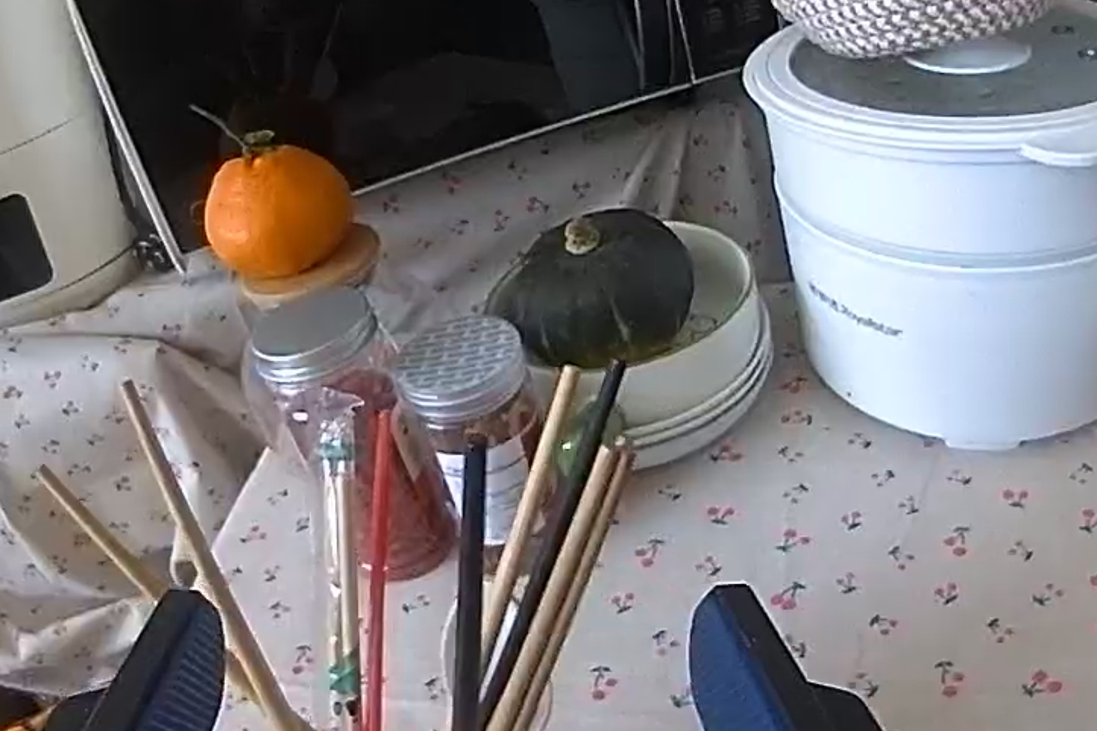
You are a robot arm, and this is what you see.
### which direction does the squash at (273, 207) need to be dragged to reach the black chopstick at (458, 727), right or left? Return JSON.
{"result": "right"}

### Is the squash at (273, 207) less wide than 2 inches? Return JSON.
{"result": false}

### Looking at the black chopstick at (458, 727), would the squash at (273, 207) have to come closer to the camera or go farther from it to end up there? Return JSON.
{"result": "closer"}

### Which vertical direction in the frame gets the squash at (273, 207) over to the black chopstick at (458, 727)? Return JSON.
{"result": "down"}

